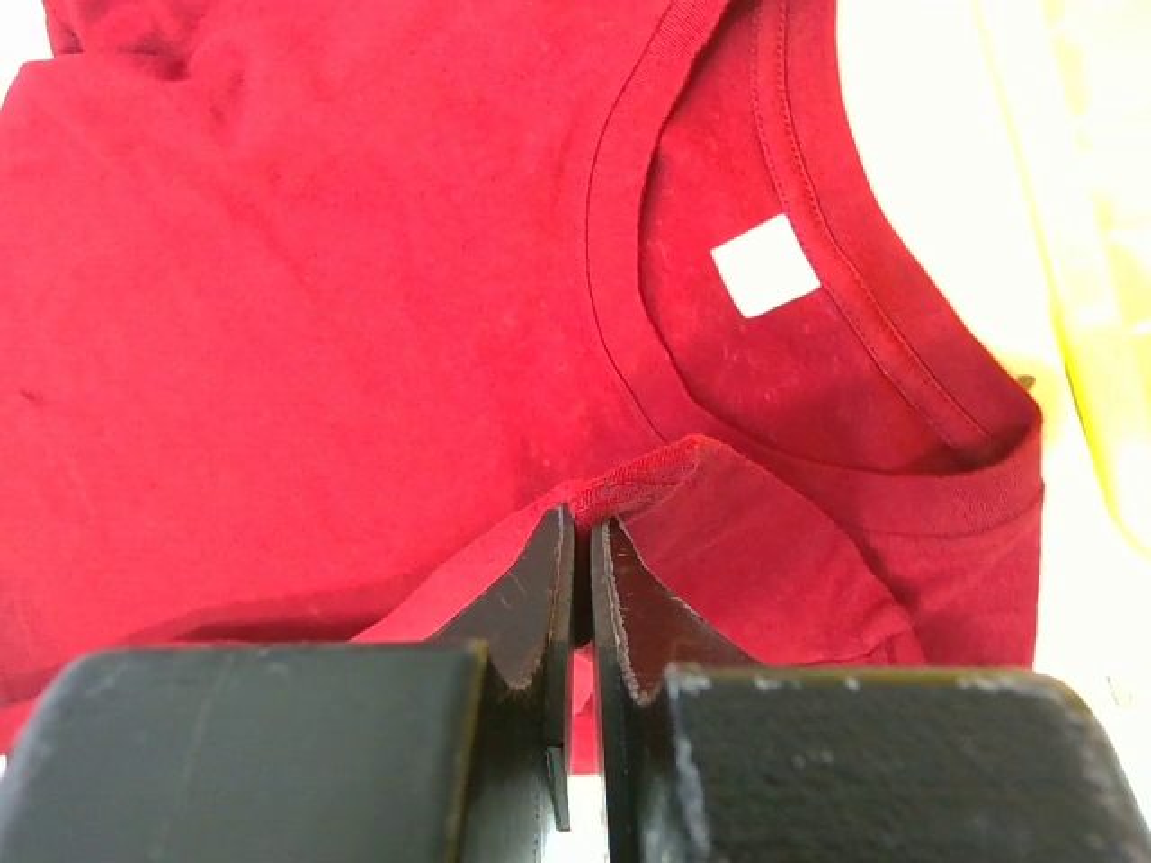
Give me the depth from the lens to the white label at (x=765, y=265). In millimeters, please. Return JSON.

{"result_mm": 224}

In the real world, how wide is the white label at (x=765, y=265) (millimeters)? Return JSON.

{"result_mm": 25}

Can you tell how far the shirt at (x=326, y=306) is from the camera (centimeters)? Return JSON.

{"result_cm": 30}

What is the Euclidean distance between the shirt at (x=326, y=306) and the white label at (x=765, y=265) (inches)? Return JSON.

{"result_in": 7}

